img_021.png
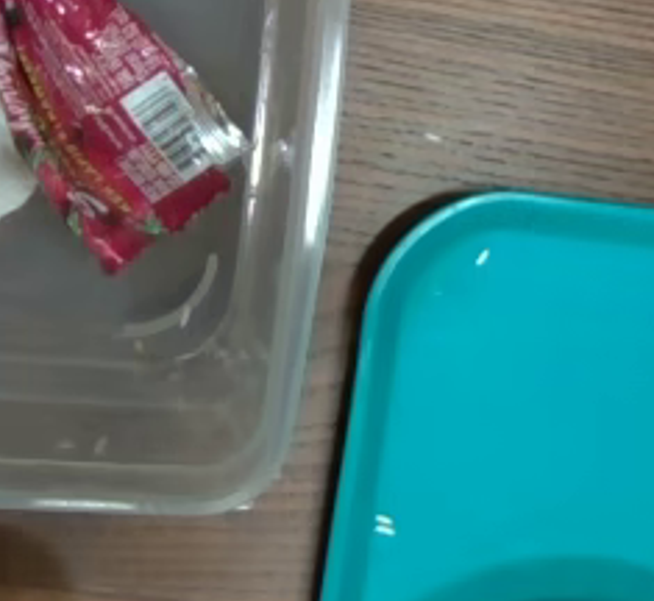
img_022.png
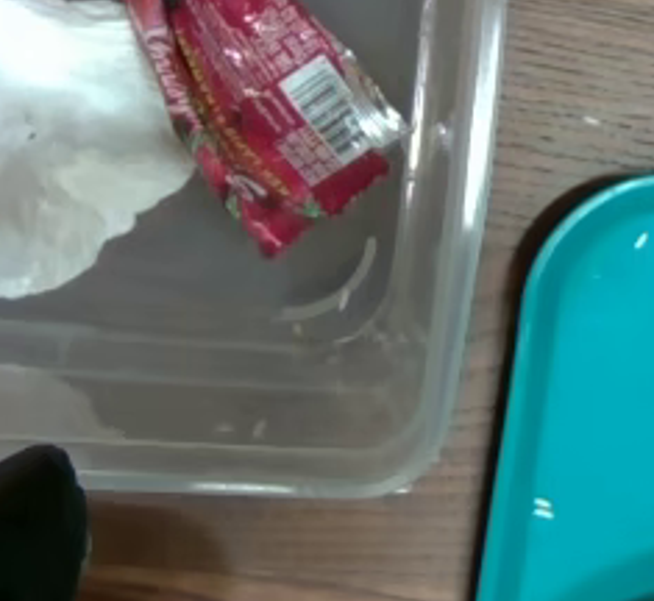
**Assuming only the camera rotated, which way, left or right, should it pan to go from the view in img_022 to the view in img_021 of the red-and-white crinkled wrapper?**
right

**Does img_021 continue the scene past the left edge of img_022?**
no

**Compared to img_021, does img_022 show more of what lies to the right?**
no

